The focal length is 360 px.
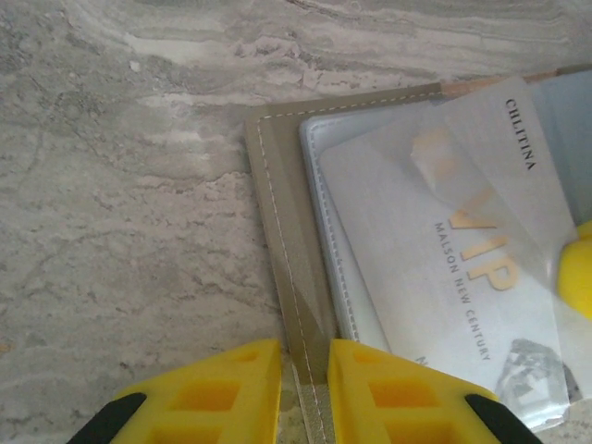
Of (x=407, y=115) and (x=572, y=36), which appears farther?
(x=572, y=36)

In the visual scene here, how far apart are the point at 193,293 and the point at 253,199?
0.03 m

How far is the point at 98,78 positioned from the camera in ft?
0.30

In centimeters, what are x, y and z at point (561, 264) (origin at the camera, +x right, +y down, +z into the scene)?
(6.9, 1.1, 9.5)

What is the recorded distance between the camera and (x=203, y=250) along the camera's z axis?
0.09 metres

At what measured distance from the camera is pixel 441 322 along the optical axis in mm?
95

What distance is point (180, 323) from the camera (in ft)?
0.29

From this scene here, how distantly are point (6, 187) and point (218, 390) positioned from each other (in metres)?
0.07

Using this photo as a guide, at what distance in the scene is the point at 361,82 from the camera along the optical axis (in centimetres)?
10.8

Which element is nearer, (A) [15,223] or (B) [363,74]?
(A) [15,223]

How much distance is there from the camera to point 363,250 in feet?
0.31

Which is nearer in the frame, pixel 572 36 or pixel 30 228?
pixel 30 228

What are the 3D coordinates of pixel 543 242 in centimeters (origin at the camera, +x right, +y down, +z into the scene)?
(6.4, 0.5, 9.5)

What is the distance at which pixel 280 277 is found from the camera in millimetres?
96

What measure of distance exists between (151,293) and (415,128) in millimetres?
80

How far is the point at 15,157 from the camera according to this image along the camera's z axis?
85 mm
